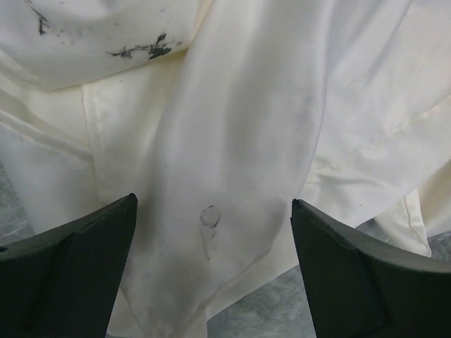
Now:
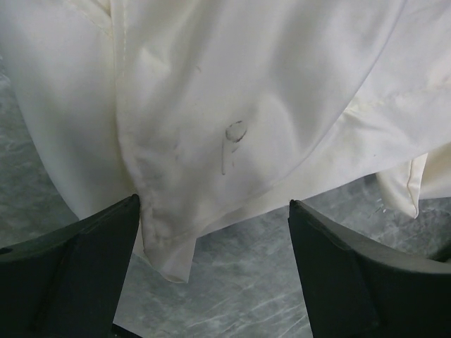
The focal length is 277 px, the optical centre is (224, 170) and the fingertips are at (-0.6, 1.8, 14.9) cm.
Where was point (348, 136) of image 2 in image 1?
[330, 193]
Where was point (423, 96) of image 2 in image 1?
[386, 144]
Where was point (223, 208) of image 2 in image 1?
[218, 289]
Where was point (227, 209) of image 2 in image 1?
[223, 288]
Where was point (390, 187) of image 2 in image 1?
[392, 230]
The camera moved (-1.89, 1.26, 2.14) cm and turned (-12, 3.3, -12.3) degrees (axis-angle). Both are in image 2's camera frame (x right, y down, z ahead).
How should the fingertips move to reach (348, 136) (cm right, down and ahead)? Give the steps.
Same point in image 1: (330, 193)
Lens distortion: small
With the camera's turn undone = (330, 193) rotated by (12, -3.3, 12.3) degrees = (311, 155)
Disparity in x = 311 - 348 = -37 px
Pixels from centre = 311 - 224 = 87 px
Depth = (focal length * move right - pixels from centre * move ahead) / disparity = (277 * (-1.89) - 87 * 2.14) / (-37) = (-523.53 - 186.18) / (-37) = -709.71 / (-37) = 19.2 cm
Right of the camera = (x - centre x) * depth / focal length = (348 - 224) * 19.2 / 277 = 8.6 cm
Down from the camera = (y - centre y) * depth / focal length = (136 - 170) * 19.2 / 277 = -2.4 cm
From the fingertips = (right, down, depth) - fingertips = (8.6, -2.4, 19.2) - (-0.6, 1.8, 14.9) = (9.2, -4.2, 4.3) cm
Would the fingertips close on that exact spot? no
